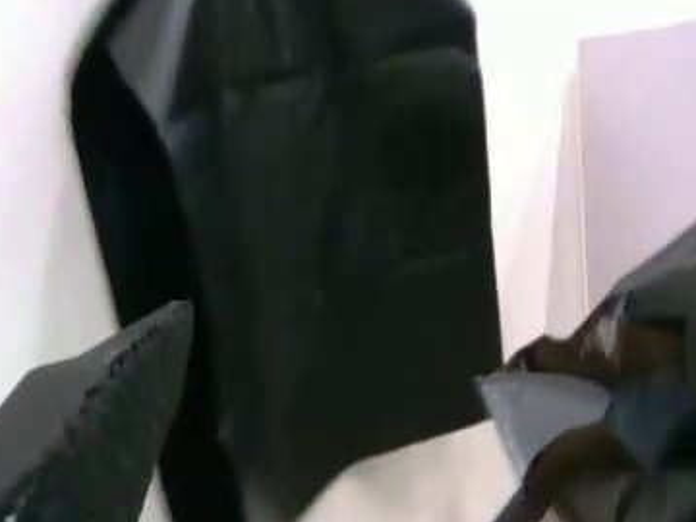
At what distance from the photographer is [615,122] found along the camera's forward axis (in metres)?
0.773

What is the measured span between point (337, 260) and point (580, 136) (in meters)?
0.488

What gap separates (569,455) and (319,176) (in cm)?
23.5

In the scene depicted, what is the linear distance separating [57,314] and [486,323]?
0.321 meters

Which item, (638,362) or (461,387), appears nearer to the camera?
(638,362)

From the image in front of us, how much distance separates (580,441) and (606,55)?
1.970 feet

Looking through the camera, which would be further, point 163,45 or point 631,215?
point 631,215

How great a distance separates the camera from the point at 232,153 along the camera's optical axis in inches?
14.94

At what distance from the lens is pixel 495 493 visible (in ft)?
2.369

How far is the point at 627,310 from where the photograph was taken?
0.868 ft

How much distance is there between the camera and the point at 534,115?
0.740m

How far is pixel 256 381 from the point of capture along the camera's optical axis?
40.0 cm

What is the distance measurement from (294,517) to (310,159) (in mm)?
200

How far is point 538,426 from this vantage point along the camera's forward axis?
274 millimetres

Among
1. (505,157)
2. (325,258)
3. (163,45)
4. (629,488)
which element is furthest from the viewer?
(505,157)

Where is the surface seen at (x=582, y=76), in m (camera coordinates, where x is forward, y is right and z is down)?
(0.796, 0.301, -0.175)

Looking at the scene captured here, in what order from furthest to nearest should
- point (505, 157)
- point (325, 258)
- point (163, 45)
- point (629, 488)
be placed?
1. point (505, 157)
2. point (325, 258)
3. point (163, 45)
4. point (629, 488)

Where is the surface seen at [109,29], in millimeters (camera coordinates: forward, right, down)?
(339, -122, -89)

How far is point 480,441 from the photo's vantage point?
2.281 ft

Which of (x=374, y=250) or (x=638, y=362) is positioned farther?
(x=374, y=250)

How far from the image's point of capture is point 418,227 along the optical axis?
48.6 centimetres

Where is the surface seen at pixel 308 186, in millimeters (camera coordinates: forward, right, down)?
(434, -26, -37)
